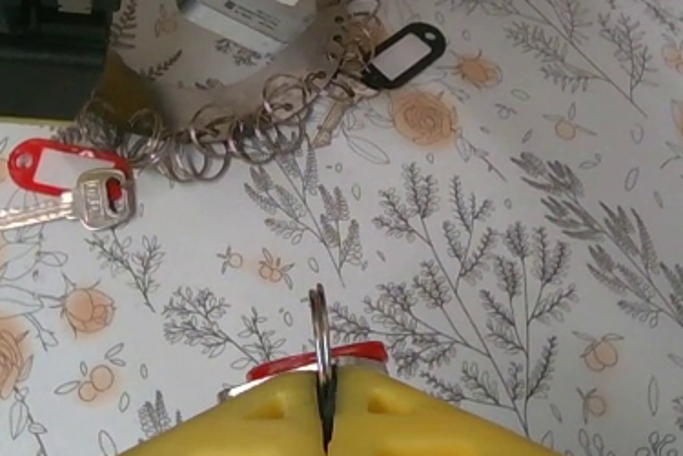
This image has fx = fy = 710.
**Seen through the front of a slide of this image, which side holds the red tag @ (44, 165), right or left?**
left

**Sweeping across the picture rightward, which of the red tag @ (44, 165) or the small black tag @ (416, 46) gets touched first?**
the red tag

